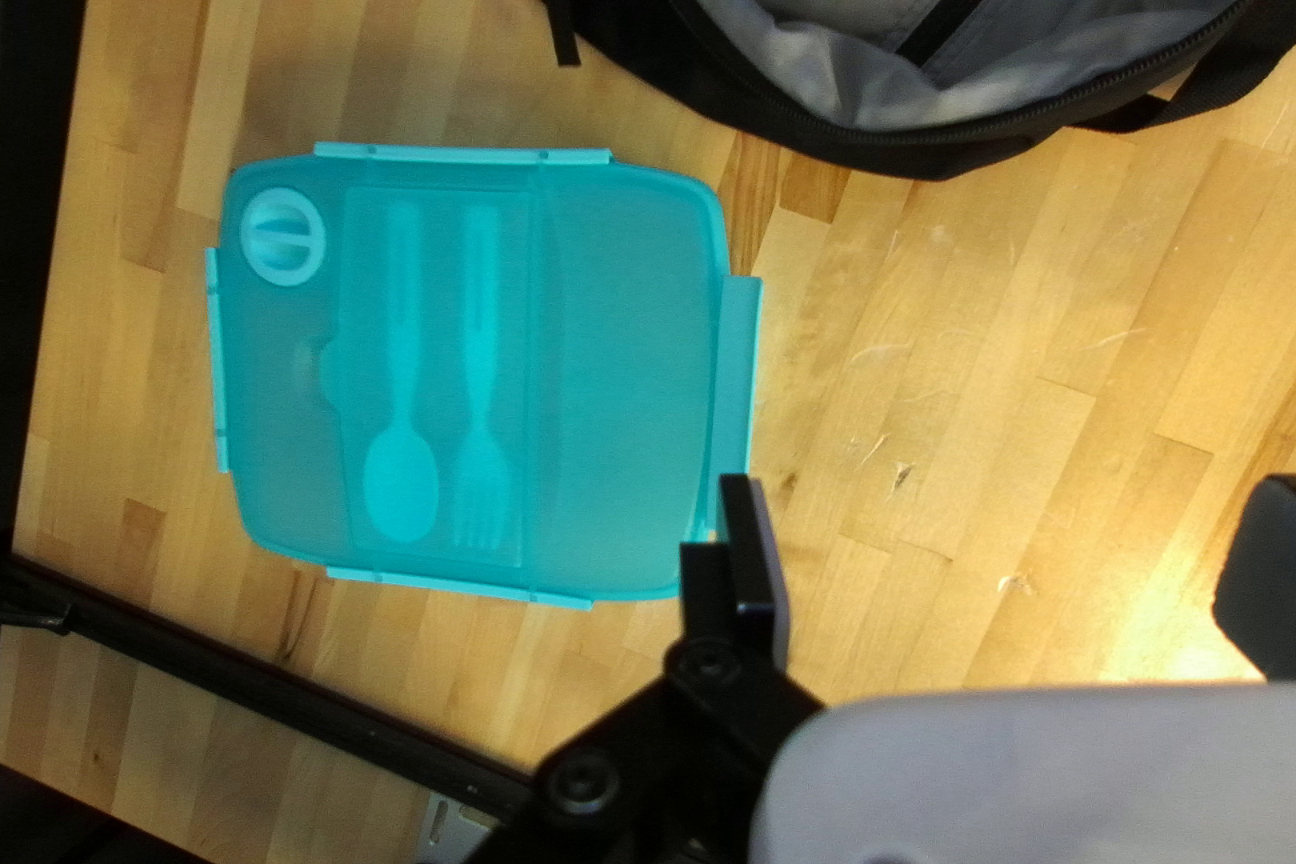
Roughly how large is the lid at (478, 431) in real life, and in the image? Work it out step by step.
Real size ~ 17.9 cm
Edges: (475, 592), (486, 149)
Size in pixels = sqrt((486 - 475)**2 + (592 - 149)**2) = 443 px
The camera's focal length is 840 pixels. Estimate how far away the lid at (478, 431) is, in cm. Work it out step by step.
Depth = focal length * real size / size in pixels = 840 * 17.9 / 443 = 33.9 cm
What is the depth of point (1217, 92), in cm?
35.0
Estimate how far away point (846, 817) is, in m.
0.07
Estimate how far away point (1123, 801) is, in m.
0.07
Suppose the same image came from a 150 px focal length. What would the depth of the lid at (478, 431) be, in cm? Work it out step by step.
Depth = focal length * real size / size in pixels = 150 * 17.9 / 443 = 6.1 cm
